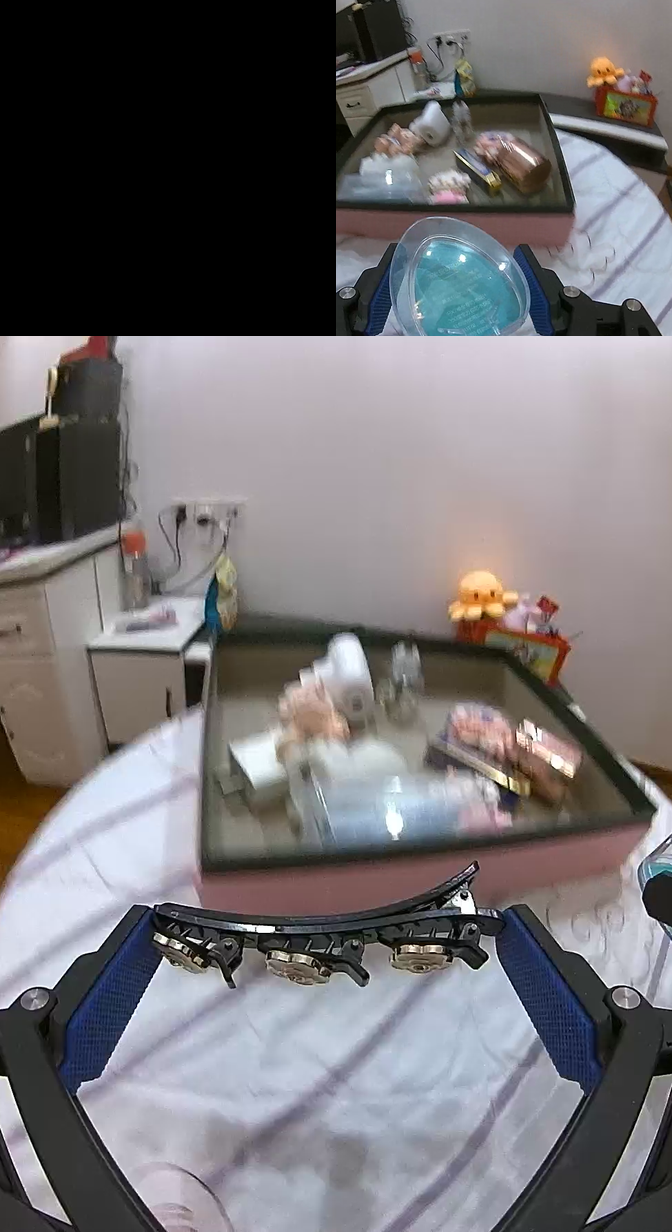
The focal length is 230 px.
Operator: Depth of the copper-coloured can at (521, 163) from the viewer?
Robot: 23.9 cm
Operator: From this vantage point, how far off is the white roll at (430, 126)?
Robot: 31.4 cm
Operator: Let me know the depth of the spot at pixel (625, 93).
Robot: 97.8 cm
